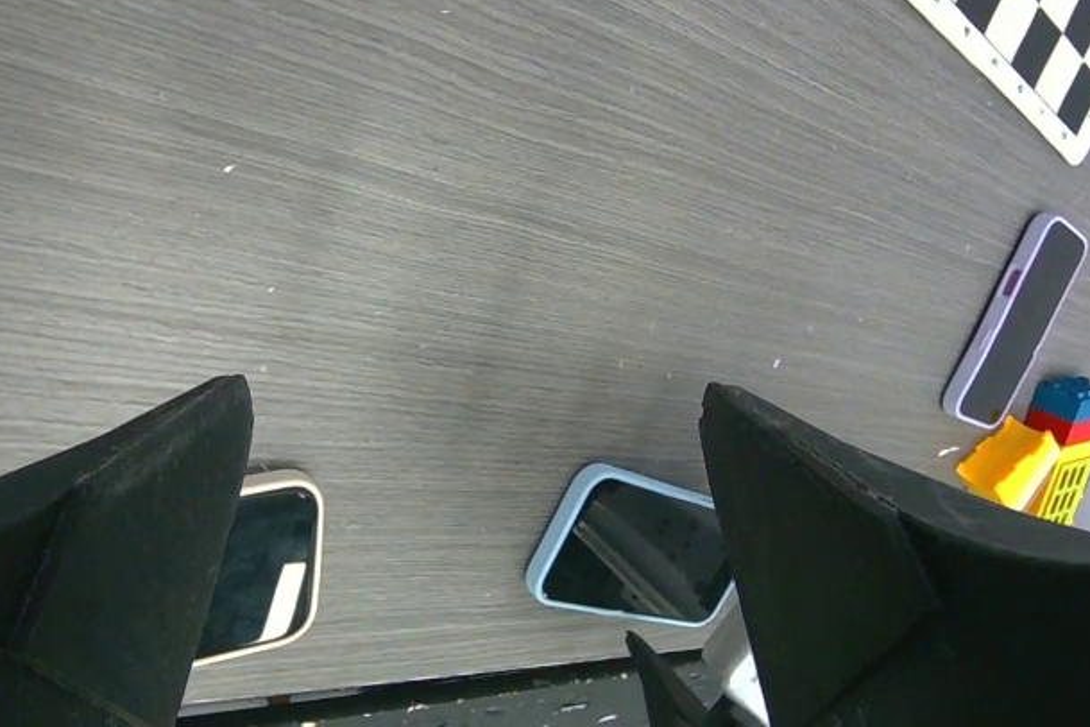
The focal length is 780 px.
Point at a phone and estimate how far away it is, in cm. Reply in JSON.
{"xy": [1042, 269], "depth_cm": 52.7}
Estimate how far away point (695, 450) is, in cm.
42.3
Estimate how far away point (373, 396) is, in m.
0.312
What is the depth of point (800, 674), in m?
0.102
